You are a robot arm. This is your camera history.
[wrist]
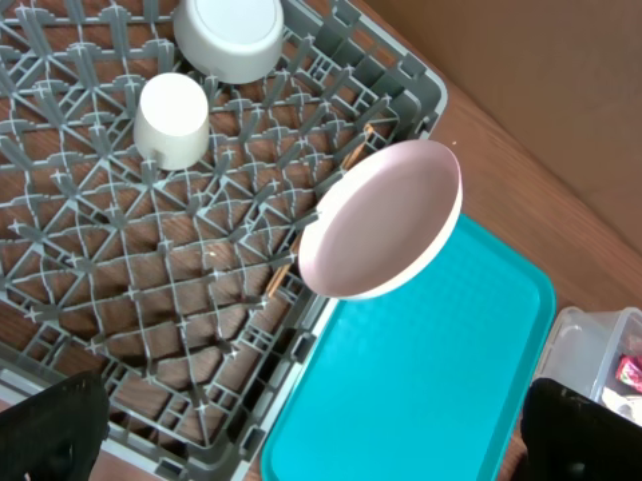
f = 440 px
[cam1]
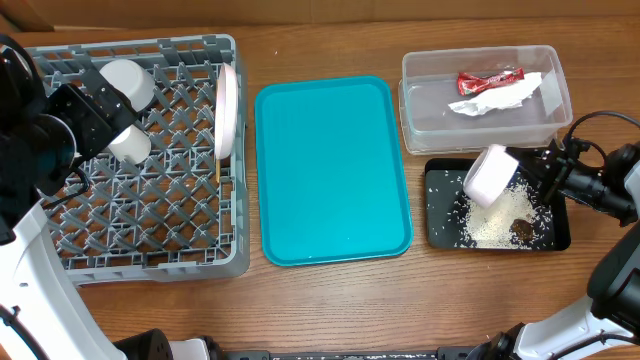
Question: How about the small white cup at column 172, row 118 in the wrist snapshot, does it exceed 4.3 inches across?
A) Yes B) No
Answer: B

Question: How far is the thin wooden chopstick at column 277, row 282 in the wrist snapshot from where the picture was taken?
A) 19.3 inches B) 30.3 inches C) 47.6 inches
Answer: A

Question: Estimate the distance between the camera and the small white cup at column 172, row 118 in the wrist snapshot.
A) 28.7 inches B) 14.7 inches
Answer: B

